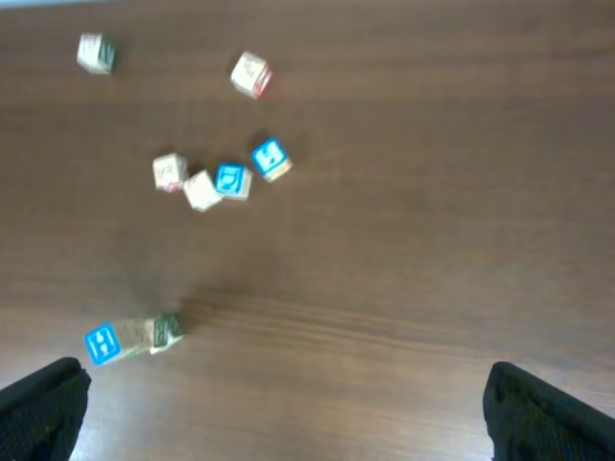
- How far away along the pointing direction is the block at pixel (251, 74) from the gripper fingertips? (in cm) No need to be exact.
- Approx. 43 cm
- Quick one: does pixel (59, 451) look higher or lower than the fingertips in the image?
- Lower
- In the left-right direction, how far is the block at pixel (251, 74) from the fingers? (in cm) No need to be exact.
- Left: 4 cm
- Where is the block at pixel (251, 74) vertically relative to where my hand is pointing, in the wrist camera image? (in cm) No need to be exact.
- Up: 4 cm
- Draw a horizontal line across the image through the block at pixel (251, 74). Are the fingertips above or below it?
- Below
